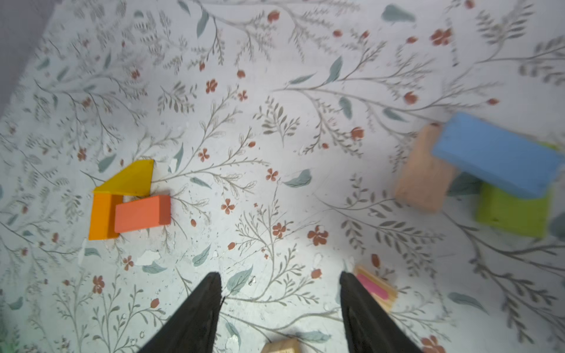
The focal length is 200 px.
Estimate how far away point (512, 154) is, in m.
0.12
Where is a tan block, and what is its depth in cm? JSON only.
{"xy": [428, 174], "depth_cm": 14.8}
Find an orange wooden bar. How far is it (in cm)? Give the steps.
Location: (142, 214)
Edge pixels: (115, 218), (170, 208)
Apparent size = sqrt((170 - 115)**2 + (218 - 208)**2) = 56 px
Physical size ~ 6.2 cm
Depth = focal length * physical size / apparent size = 200 * 6.2 / 56 = 22.1 cm
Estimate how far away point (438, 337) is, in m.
0.14
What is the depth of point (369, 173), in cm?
17.3
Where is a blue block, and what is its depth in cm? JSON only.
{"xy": [481, 156], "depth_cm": 12.9}
